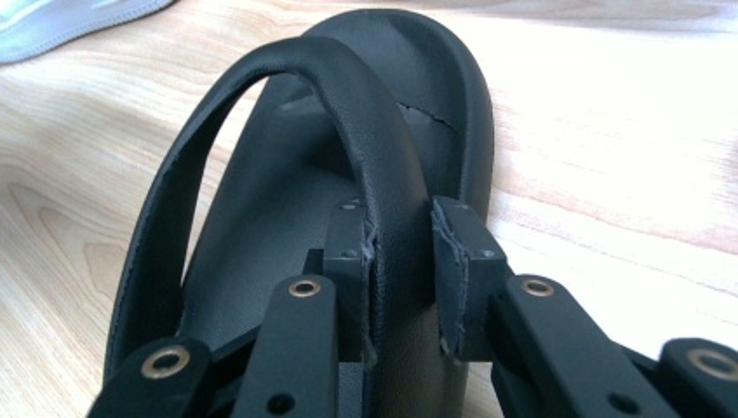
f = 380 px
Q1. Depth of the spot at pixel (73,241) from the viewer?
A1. Roughly 0.210 m

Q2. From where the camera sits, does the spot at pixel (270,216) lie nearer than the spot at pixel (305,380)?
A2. No

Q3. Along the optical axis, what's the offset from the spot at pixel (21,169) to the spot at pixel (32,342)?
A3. Roughly -0.076 m

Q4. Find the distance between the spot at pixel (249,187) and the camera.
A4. Roughly 0.165 m

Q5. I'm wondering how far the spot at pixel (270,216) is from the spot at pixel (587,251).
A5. Roughly 0.119 m

